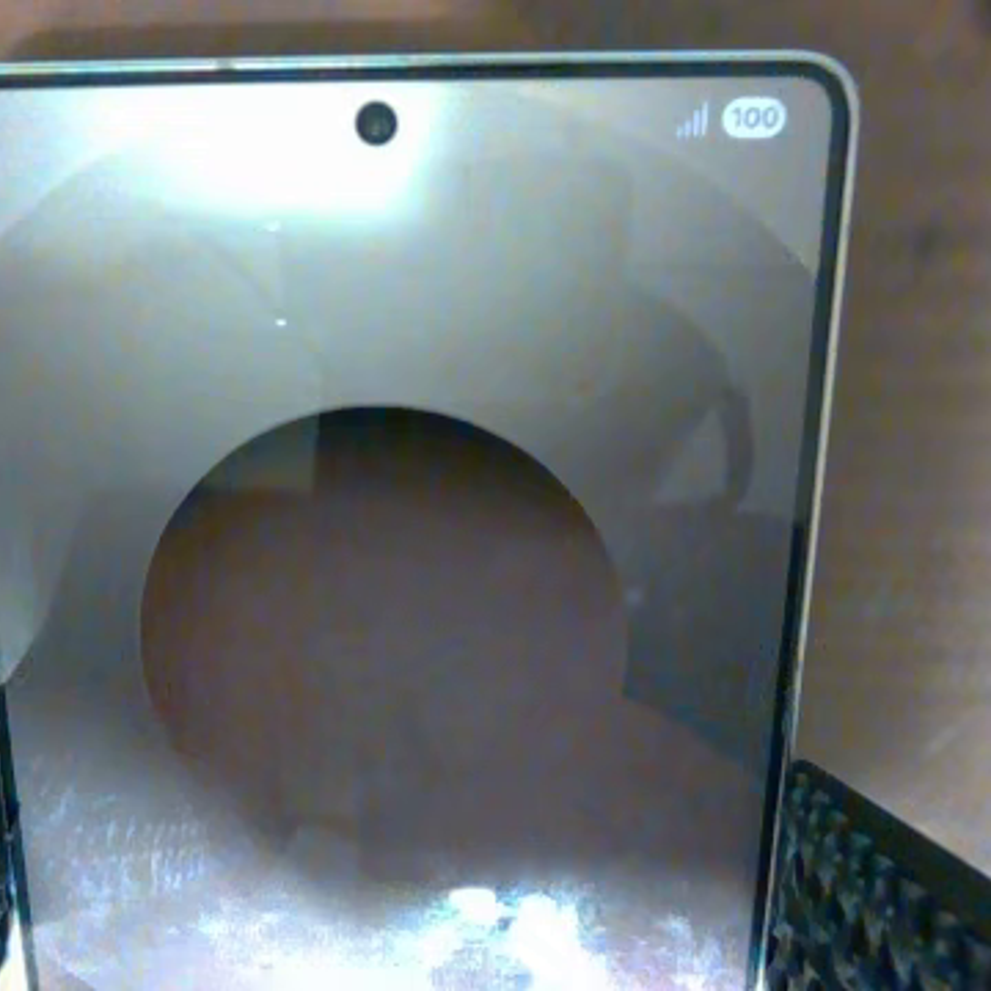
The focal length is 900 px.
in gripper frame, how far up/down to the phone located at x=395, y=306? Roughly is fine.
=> up: 5 cm
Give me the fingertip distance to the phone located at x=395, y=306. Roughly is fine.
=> 5 cm
